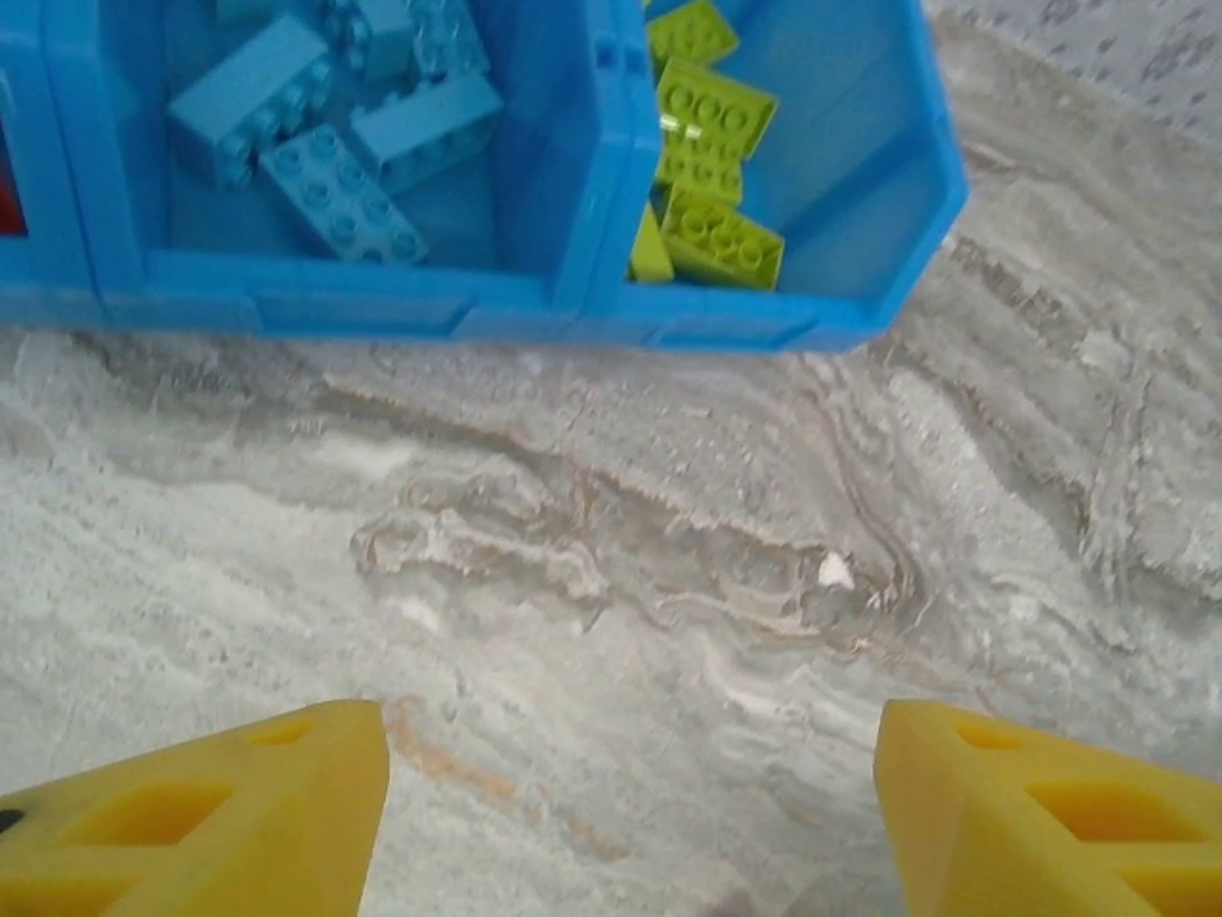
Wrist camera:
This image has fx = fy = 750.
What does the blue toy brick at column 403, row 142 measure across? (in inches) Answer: roughly 1.3 inches
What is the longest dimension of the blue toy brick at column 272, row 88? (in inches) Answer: It comes to about 2.7 inches.
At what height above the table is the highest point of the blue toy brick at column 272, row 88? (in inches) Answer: It reaches 1.4 inches.
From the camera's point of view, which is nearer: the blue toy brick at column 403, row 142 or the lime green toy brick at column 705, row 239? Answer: That's the blue toy brick.
